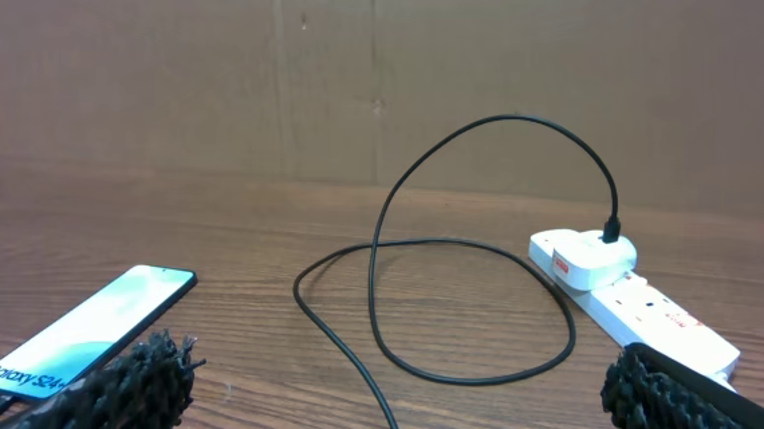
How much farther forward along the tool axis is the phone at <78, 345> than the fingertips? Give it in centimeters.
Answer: 19.2
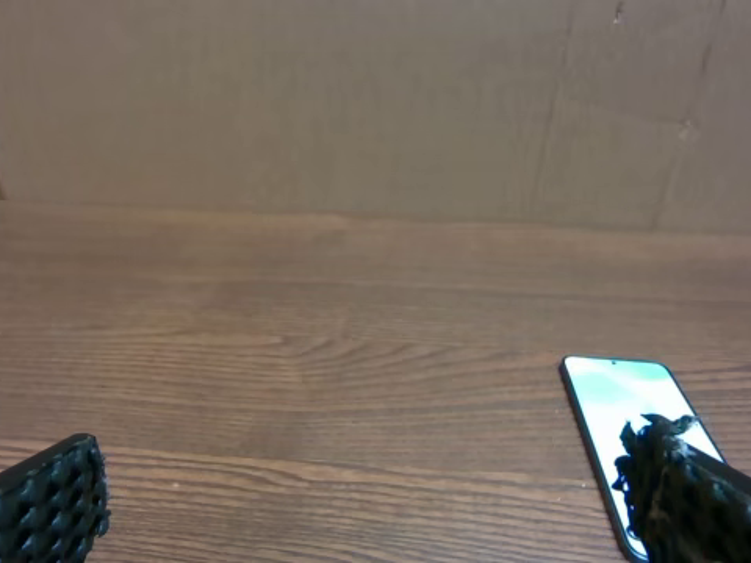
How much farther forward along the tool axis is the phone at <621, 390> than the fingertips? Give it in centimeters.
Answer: 20.8
